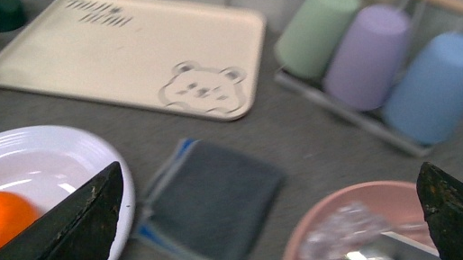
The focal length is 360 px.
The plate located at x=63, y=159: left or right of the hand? Left
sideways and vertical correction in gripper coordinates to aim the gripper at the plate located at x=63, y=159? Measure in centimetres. 19.3 centimetres left; 18.7 centimetres down
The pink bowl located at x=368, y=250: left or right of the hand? Right
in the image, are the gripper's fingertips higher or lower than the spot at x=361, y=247 Higher
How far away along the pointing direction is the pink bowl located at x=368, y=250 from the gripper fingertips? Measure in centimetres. 9.9 centimetres
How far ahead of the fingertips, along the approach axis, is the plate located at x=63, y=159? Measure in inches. 8.7 inches
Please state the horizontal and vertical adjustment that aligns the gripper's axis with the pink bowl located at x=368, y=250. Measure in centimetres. 9.5 centimetres right; 17.2 centimetres down
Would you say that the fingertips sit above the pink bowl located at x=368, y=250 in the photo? Yes
